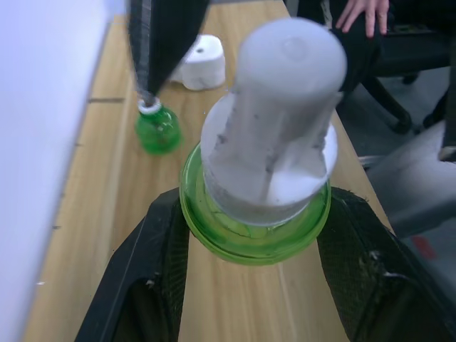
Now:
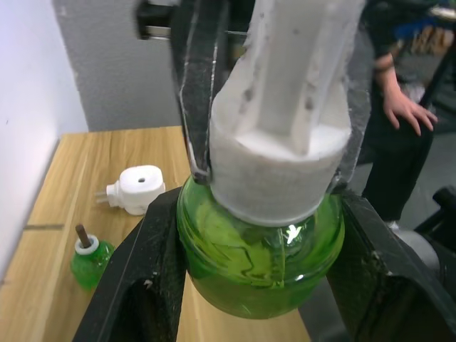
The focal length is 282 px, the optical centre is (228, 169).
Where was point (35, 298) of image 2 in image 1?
[106, 158]
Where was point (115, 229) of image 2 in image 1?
[174, 102]
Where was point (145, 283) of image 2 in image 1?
on the gripper
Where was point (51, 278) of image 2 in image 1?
[118, 143]
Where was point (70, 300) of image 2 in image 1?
[136, 161]
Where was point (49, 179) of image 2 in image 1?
[106, 58]
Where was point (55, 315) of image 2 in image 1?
[125, 172]
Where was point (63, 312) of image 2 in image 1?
[131, 170]
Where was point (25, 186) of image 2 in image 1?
[85, 61]
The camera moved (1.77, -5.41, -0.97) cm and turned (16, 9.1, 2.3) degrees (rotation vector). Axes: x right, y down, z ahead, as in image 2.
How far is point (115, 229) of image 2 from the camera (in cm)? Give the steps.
Match in image 1: (174, 102)
Lens distortion: small
Without the rotation = (174, 102) rotated by (-16, -9.1, -2.3) degrees = (126, 184)
Shift in y = 184 - 229 = -45 px
Pixels from centre = 184 - 169 = 15 px
Depth = (focal length * move down - pixels from centre * move ahead) / shift = (282 * (-5.41) - 15 * (-0.97)) / (-45) = (-1525.62 - (-14.55)) / (-45) = -1511.07 / (-45) = 33.6 cm
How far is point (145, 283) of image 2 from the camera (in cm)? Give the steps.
Match in image 1: it moves with the camera, so can't triangulate
Depth: about 5.6 cm
